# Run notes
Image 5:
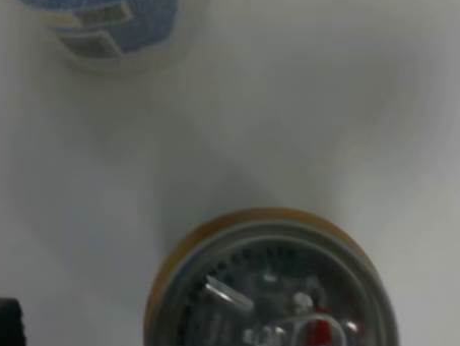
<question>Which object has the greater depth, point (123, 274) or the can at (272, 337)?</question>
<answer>Point (123, 274) sits farther back.</answer>
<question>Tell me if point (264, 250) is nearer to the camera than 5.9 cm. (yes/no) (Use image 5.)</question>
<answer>no</answer>
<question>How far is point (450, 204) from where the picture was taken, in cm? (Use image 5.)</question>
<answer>Roughly 23.2 cm.</answer>
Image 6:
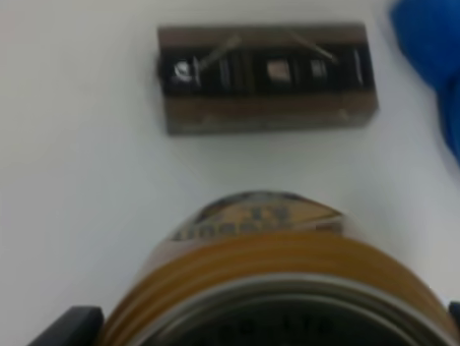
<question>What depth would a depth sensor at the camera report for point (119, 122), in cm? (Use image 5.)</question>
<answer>Roughly 23.3 cm from the viewpoint.</answer>
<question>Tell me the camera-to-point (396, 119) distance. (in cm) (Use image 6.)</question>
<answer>The camera is 46.7 cm from point (396, 119).</answer>
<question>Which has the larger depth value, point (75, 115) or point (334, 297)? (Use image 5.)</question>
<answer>It would be point (75, 115).</answer>
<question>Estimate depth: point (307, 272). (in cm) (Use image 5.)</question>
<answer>Looks like 14.5 cm.</answer>
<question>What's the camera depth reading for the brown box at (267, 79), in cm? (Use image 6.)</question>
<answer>The depth is 42.7 cm.</answer>
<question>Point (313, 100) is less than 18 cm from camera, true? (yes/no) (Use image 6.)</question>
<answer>no</answer>
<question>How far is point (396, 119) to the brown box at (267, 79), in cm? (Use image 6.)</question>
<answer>Roughly 11.2 cm.</answer>
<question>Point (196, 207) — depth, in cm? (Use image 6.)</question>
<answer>That's 43.3 cm.</answer>
